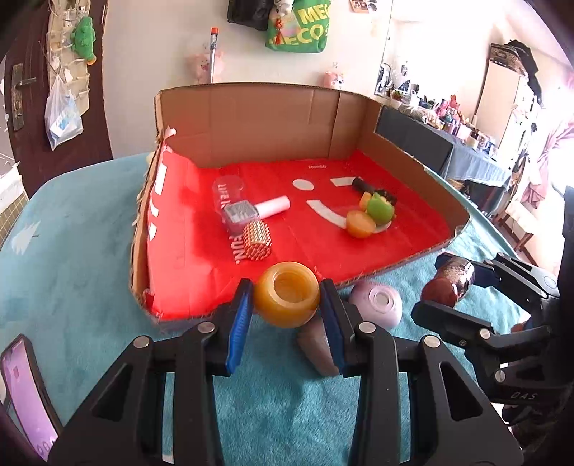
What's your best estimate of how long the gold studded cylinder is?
3.8 cm.
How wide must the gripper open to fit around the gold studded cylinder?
2.6 cm.
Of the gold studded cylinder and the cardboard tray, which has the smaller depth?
The gold studded cylinder.
